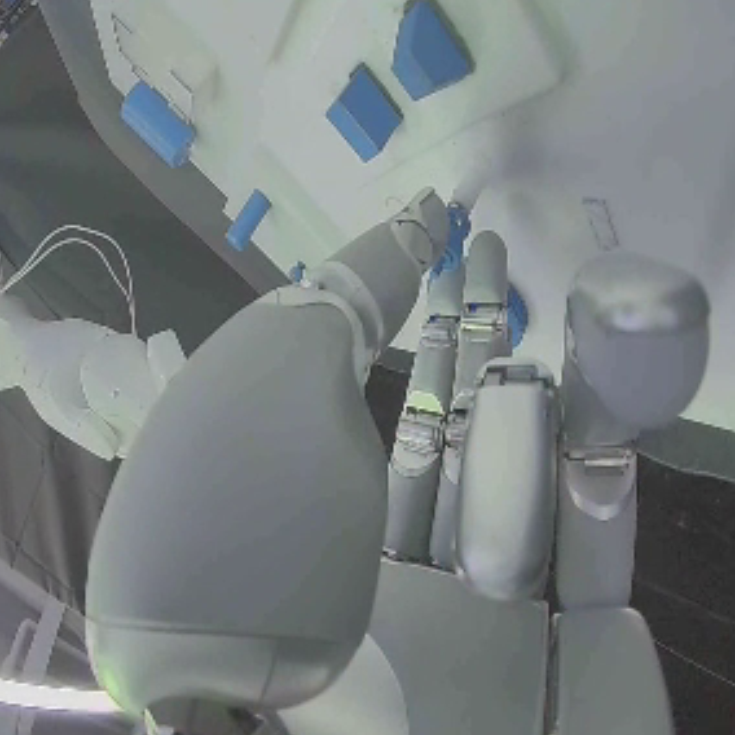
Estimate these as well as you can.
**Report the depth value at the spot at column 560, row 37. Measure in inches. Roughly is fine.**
3 inches

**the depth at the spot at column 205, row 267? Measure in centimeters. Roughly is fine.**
101 centimeters

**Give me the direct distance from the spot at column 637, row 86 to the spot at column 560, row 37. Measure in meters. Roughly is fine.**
0.02 meters

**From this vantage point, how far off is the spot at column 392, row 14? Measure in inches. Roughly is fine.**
3 inches

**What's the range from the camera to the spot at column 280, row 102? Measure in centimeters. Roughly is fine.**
16 centimeters

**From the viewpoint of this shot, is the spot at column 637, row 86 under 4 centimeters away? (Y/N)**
N

